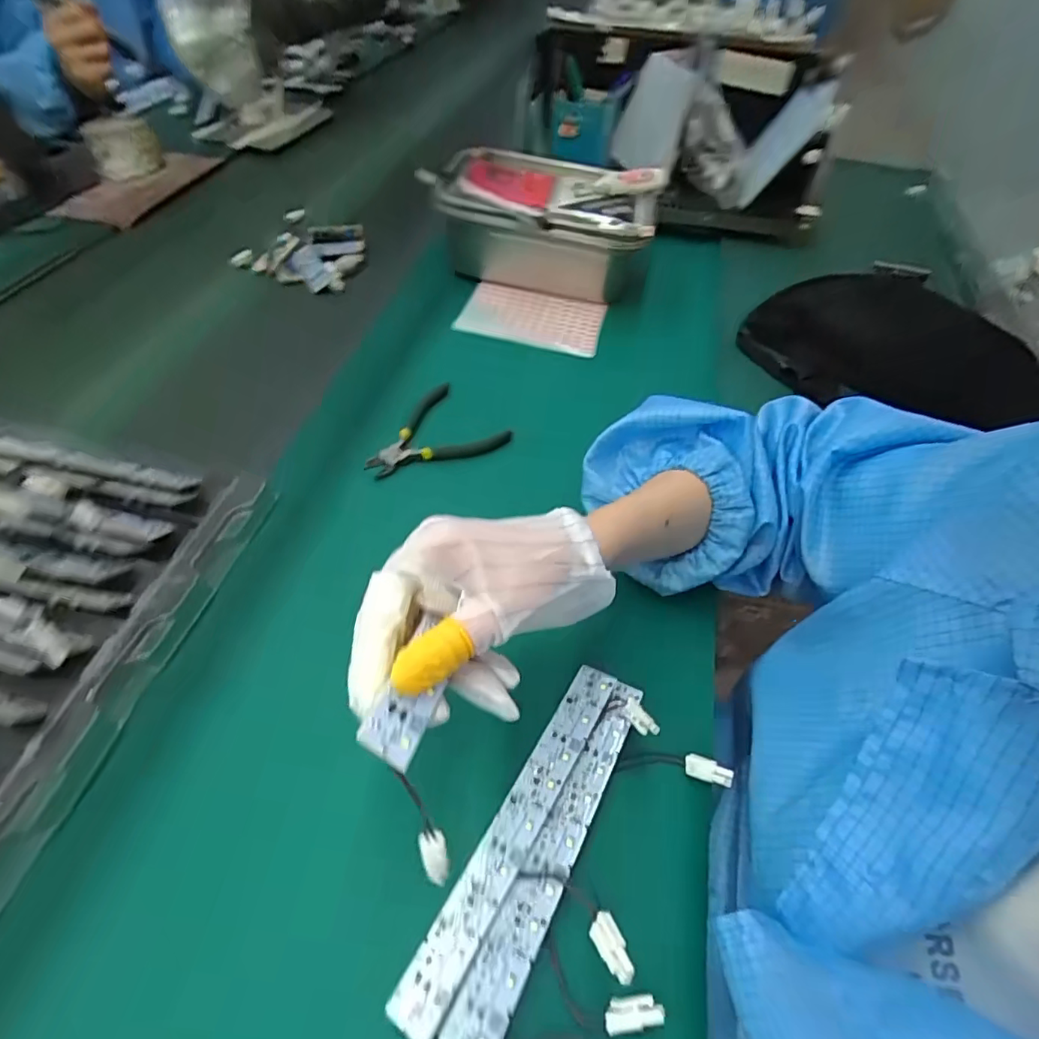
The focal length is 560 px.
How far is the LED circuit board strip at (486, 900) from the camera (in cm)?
29.5
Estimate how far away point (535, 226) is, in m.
0.59
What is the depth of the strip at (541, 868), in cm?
29.5
